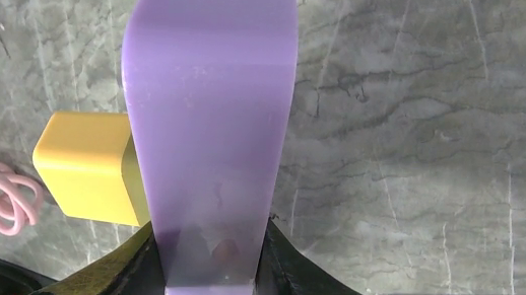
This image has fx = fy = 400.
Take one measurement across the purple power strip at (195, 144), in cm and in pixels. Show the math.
Actual span: about 3.1 cm
Opposite edges: (134, 142), (281, 147)
Apparent span = sqrt((281 - 134)^2 + (147 - 142)^2) = 147 px
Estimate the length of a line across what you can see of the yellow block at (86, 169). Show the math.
Actual span: about 4.3 cm
Opposite edges: (74, 112), (98, 220)
Apparent span = sqrt((98 - 74)^2 + (220 - 112)^2) = 111 px
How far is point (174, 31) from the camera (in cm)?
7.0
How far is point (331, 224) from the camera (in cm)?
19.4
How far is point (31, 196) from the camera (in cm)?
36.2
